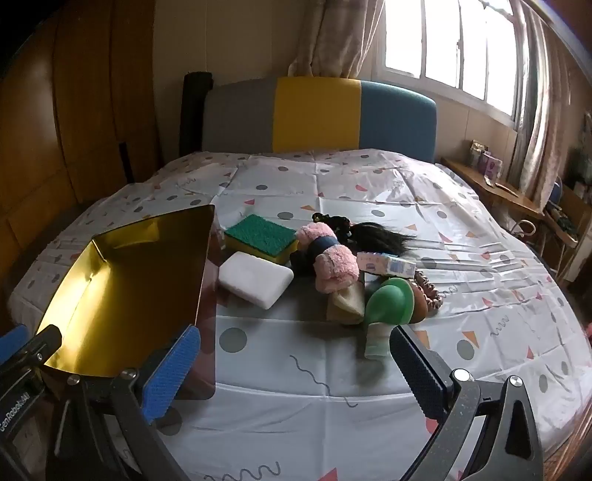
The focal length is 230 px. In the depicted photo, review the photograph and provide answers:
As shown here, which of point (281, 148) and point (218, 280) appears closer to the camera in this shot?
point (218, 280)

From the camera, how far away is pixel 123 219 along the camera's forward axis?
45.2cm

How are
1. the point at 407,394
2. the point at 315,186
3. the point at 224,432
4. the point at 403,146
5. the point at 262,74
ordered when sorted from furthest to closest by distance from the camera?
the point at 262,74 → the point at 403,146 → the point at 315,186 → the point at 407,394 → the point at 224,432

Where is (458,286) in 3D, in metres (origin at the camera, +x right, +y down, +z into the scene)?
(0.273, 0.047, 0.305)

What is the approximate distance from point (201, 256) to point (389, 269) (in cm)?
27.2

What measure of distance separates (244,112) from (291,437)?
113.1 centimetres

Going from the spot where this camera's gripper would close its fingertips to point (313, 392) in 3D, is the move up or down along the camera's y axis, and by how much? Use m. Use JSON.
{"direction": "down", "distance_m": 0.092}

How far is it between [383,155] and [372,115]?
0.26 meters

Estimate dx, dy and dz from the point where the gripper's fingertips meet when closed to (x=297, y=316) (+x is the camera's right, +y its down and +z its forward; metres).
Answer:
(0.003, 0.033, 0.134)

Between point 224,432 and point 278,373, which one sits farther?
point 278,373

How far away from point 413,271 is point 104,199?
3.033 feet

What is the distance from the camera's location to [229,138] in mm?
947

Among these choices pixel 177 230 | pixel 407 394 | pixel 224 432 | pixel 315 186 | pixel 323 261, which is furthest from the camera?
pixel 315 186

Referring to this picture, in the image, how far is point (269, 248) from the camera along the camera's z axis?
310 millimetres

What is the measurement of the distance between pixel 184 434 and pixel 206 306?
13.2 cm

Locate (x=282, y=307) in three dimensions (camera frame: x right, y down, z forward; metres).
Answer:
(-0.014, 0.059, 0.273)

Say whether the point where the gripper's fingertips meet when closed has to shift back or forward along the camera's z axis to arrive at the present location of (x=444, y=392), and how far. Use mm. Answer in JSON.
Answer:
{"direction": "back", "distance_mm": 76}

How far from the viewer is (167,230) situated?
351 millimetres

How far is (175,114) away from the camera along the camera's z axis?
44.14 inches

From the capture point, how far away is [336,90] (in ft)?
2.58

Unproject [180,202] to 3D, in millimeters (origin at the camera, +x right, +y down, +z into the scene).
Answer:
(-281, -139, 500)

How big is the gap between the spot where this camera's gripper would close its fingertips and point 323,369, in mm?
116

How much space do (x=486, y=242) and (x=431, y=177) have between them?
0.886 feet

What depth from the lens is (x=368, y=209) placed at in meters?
0.48

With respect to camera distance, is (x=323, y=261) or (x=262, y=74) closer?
(x=323, y=261)

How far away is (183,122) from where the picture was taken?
3.230 feet

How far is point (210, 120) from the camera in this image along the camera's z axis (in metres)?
0.92
